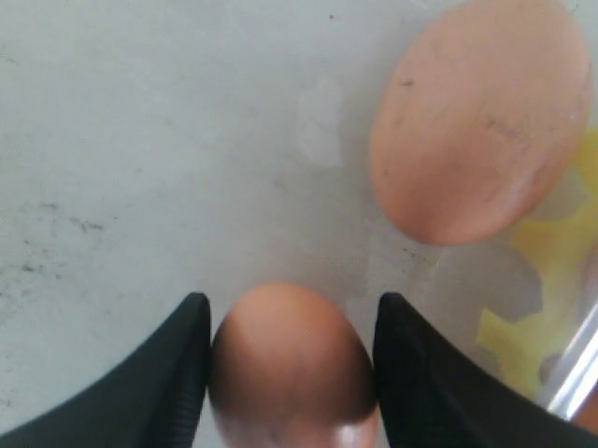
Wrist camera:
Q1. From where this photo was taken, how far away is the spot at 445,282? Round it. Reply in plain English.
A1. The distance from the camera to the spot at 445,282 is 14 centimetres.

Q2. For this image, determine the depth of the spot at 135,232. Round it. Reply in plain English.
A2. The distance from the camera to the spot at 135,232 is 13 centimetres.

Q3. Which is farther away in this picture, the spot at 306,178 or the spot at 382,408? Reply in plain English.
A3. Depth comparison of the spot at 306,178 and the spot at 382,408: the farther is the spot at 306,178.

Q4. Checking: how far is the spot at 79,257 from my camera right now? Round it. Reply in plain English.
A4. The depth of the spot at 79,257 is 13 centimetres.

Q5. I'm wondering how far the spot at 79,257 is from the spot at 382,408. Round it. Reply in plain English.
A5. A straight line from the spot at 382,408 to the spot at 79,257 would be 9 centimetres long.

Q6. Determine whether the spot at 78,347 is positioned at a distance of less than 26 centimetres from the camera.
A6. yes

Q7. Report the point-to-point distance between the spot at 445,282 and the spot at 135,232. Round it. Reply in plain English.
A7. Taking depth into account, the spot at 445,282 and the spot at 135,232 are 9 centimetres apart.

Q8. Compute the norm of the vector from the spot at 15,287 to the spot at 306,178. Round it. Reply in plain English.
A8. The distance of the spot at 15,287 from the spot at 306,178 is about 9 centimetres.

